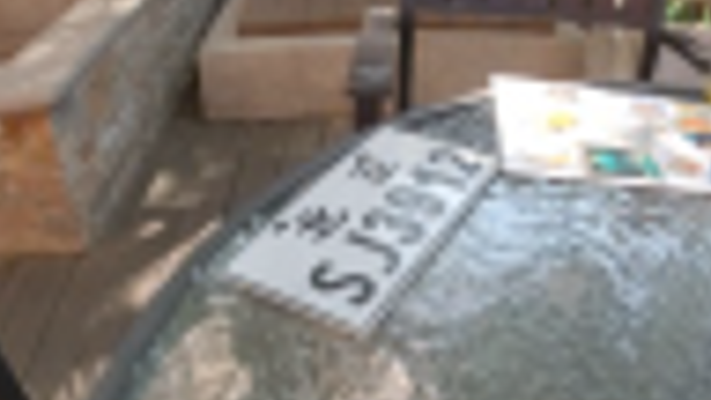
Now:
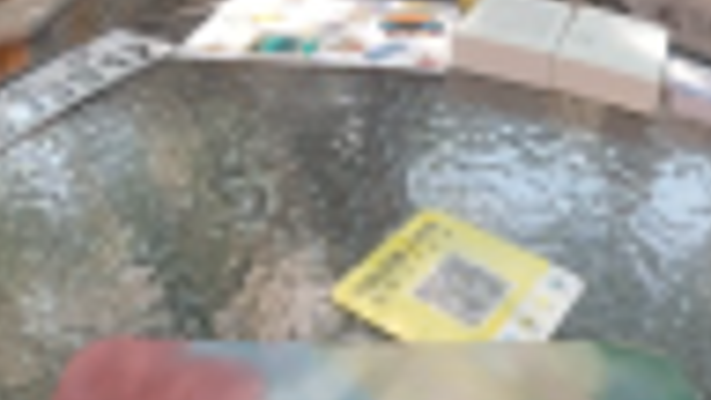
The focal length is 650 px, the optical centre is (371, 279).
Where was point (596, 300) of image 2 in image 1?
out of view
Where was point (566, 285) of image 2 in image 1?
out of view
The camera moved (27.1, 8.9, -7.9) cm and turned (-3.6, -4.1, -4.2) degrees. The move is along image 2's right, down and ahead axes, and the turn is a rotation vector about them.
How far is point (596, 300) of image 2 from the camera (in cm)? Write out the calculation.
Same point in image 1: out of view, so can't triangulate
Depth ≈ 28.4 cm
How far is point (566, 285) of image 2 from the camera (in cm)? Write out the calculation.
Same point in image 1: out of view, so can't triangulate
Depth ≈ 29.0 cm
